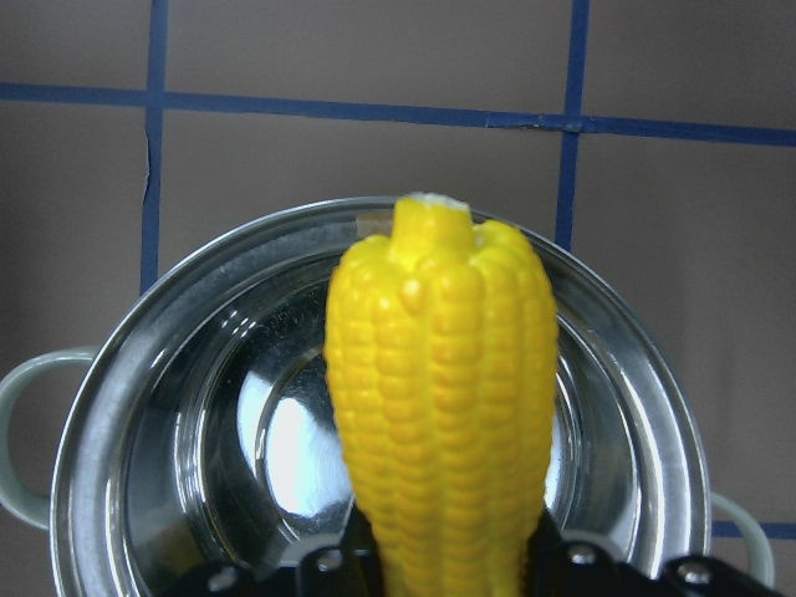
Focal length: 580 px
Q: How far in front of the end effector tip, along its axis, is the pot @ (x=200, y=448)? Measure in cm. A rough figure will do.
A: It's 12 cm.
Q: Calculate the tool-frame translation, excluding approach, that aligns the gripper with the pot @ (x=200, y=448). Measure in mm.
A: Move the gripper 110 mm left and 26 mm down.
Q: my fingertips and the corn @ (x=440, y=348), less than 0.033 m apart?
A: No.
